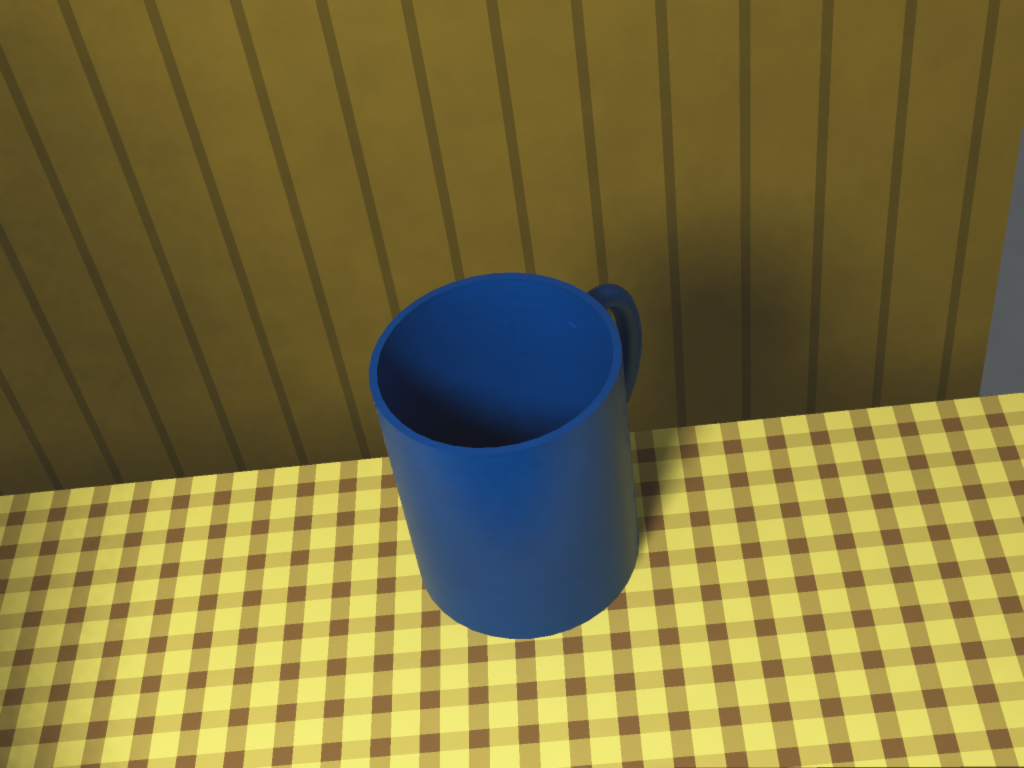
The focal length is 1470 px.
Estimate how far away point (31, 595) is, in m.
0.618
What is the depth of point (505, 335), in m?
0.578
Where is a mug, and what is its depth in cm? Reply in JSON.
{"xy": [531, 500], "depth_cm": 51.5}
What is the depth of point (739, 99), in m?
0.907
